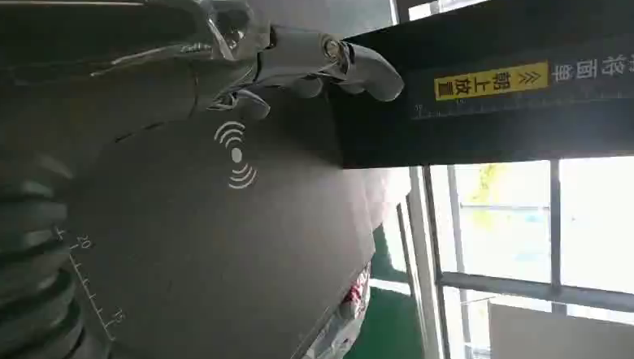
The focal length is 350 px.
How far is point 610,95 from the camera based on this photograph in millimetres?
281

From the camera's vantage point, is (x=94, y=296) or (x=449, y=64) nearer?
(x=94, y=296)

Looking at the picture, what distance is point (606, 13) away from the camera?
26.5cm

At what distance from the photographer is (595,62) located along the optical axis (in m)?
0.278

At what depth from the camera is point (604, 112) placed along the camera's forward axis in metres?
0.287

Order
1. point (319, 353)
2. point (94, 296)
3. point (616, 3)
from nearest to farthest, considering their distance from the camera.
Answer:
point (94, 296) → point (616, 3) → point (319, 353)

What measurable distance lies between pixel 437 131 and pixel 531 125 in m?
0.084

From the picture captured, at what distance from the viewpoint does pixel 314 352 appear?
14.97 inches

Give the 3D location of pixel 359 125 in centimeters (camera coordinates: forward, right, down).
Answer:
(40.6, 5.0, -6.3)

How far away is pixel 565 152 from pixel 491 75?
0.096 meters

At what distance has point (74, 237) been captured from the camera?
0.169 m

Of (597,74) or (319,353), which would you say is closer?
(597,74)

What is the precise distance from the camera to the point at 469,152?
0.352m

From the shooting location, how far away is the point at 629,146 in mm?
286

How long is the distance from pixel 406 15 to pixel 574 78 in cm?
325.4

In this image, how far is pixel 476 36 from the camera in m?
0.315

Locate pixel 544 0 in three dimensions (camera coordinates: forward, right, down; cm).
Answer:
(28.2, 18.6, -14.7)

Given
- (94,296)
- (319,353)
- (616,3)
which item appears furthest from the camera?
(319,353)

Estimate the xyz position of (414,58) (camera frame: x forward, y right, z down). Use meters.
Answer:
(0.349, 0.098, -0.122)

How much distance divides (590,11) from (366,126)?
218 millimetres

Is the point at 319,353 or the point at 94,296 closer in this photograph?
the point at 94,296

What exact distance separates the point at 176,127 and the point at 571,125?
324 millimetres

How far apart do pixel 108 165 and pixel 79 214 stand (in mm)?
30
